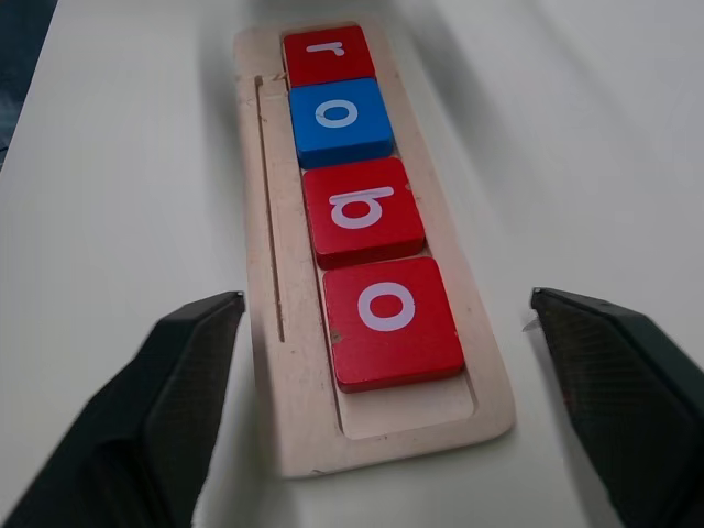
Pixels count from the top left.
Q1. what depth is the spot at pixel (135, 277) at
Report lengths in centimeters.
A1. 14 centimeters

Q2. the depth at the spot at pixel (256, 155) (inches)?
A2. 6 inches

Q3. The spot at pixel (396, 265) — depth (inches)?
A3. 5 inches

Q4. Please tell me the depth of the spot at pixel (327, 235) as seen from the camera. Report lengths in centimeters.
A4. 12 centimeters

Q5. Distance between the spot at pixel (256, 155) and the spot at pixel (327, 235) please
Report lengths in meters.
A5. 0.05 meters

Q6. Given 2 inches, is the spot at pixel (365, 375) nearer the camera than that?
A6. No

